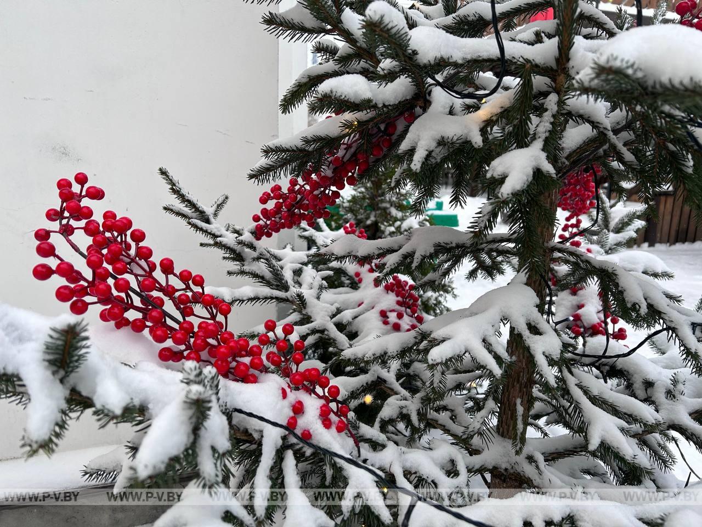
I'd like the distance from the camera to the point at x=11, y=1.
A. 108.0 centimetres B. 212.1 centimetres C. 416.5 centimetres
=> A. 108.0 centimetres
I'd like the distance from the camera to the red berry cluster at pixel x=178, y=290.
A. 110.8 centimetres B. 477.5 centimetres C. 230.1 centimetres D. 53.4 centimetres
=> D. 53.4 centimetres
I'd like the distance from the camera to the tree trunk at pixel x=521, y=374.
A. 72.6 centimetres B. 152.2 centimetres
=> A. 72.6 centimetres
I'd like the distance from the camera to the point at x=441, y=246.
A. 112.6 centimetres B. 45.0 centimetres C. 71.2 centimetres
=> C. 71.2 centimetres
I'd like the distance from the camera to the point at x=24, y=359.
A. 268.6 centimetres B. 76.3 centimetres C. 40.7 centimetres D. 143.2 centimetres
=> C. 40.7 centimetres
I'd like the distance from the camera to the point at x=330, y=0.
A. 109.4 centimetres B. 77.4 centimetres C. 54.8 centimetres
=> C. 54.8 centimetres
